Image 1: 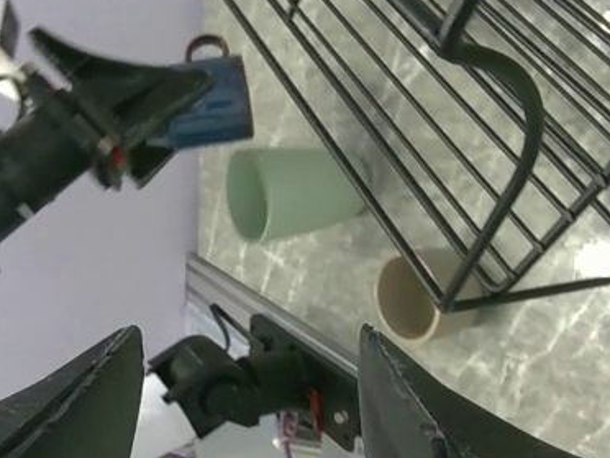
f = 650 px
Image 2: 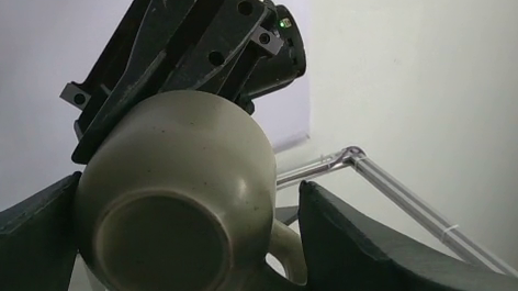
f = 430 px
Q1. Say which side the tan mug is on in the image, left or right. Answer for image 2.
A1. Left.

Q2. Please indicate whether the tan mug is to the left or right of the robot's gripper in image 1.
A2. Right.

